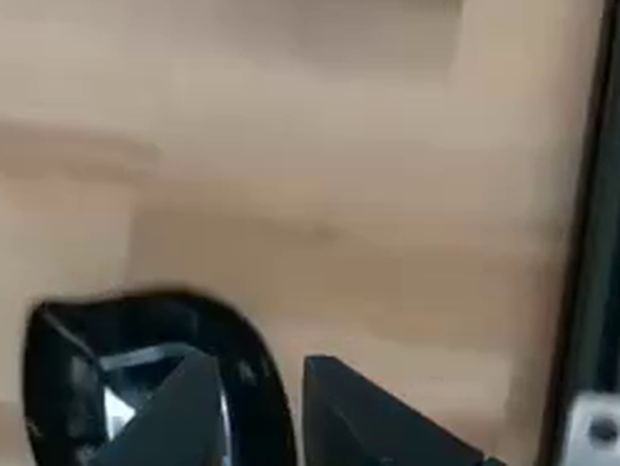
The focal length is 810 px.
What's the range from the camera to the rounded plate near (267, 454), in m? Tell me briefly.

The rounded plate near (267, 454) sits 0.26 m from the camera.

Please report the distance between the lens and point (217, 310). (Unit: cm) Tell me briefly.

The range from the camera to point (217, 310) is 27 cm.

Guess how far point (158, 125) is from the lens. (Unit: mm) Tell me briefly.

Relative to the camera, point (158, 125) sits at a depth of 287 mm.

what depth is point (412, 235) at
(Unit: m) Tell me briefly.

The estimated depth of point (412, 235) from the camera is 0.29 m.

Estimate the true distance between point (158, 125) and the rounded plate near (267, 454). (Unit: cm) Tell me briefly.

A straight line from point (158, 125) to the rounded plate near (267, 454) would be 12 cm long.

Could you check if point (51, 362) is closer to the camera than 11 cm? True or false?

false

